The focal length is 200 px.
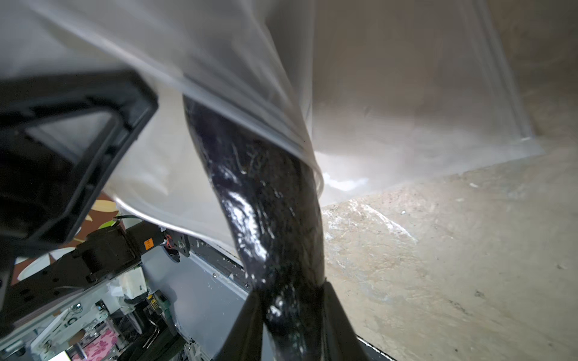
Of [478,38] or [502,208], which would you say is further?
[502,208]

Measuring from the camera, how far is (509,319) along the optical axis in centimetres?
15.6

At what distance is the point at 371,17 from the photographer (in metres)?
0.138

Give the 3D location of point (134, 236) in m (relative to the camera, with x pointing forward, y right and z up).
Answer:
(0.425, -0.321, -0.111)

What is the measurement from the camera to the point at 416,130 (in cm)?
14.6

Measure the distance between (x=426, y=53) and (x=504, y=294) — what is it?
17.4 centimetres

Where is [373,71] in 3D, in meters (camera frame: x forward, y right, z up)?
(0.147, 0.063, 0.074)

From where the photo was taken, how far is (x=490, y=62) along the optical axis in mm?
115

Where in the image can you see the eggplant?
(265,203)

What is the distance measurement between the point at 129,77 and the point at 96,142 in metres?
0.027

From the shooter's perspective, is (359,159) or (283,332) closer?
(283,332)

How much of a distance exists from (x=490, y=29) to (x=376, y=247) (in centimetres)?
16.5

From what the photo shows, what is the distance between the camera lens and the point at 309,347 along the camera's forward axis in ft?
0.198

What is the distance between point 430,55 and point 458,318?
203 mm

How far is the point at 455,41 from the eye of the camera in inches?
4.73

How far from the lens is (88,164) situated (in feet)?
0.258

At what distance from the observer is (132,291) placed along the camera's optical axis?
0.707 metres
